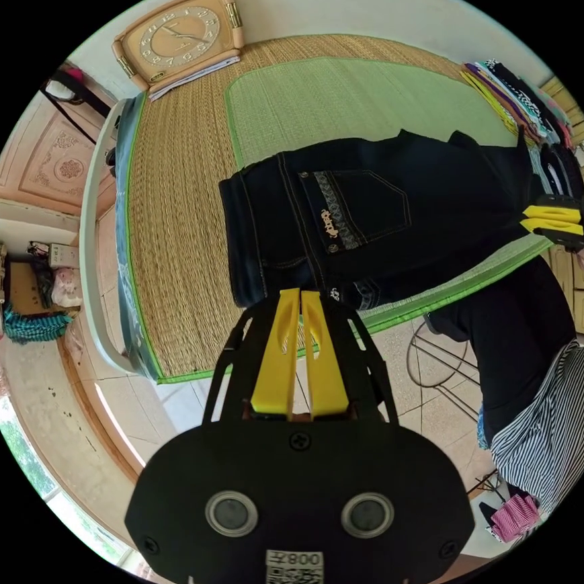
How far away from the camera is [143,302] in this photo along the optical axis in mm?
416

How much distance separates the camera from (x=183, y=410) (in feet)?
3.979

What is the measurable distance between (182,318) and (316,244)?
35.4 cm

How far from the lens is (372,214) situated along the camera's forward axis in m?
0.348

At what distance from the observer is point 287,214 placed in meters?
0.352

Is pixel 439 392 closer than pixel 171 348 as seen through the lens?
No

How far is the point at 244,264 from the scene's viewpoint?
1.144 ft

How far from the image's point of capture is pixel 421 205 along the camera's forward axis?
0.337 metres

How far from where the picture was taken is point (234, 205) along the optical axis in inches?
13.56

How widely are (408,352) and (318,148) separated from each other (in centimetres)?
126.2

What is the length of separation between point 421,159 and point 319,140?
26.6cm

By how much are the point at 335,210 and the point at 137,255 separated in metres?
0.523

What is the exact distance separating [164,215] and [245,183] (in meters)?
0.251

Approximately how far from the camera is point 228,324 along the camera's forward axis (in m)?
0.407

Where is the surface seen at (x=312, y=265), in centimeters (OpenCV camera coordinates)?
(3.8, -5.0, 34.3)

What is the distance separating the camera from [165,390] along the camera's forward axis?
121.1cm

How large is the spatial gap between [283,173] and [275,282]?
0.226m

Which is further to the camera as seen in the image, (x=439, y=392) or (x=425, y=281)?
(x=439, y=392)

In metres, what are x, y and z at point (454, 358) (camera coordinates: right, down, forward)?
(1.250, 0.503, 1.059)

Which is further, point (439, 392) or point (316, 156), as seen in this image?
point (439, 392)

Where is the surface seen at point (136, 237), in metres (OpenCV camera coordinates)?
(-0.442, -0.157, 0.419)
